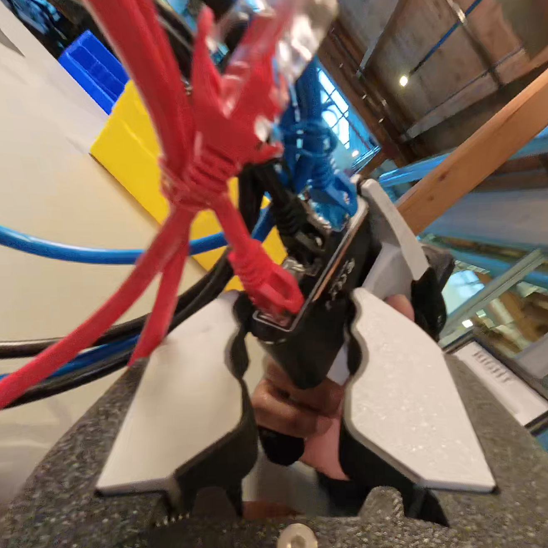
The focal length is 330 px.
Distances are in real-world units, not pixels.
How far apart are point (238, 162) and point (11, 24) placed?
26.16 inches

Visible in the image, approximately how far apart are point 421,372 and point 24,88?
482mm

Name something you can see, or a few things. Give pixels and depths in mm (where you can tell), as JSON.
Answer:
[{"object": "red ethernet cord", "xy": [267, 282]}, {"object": "black cord", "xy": [289, 213]}, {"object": "loose clear-tipped plug", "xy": [289, 18]}, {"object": "yellow bin", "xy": [142, 152], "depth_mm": 395}, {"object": "blue bin", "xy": [95, 66], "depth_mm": 675}, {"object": "black switch", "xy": [314, 317], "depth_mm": 130}]

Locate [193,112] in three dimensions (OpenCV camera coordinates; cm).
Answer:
(-1.4, -2.9, 6.9)

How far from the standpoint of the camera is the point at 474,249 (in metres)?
4.413

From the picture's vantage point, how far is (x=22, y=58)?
1.542 ft

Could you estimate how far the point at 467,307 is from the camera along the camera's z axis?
9.432 feet

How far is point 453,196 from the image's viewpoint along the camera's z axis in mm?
1668

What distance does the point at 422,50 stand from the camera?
432.4cm

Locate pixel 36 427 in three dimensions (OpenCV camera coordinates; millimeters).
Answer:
(-91, 61, 131)

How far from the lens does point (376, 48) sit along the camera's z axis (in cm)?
477.2

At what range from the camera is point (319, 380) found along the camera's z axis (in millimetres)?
148

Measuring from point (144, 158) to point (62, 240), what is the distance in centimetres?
18.4

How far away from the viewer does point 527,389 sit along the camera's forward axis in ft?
1.856
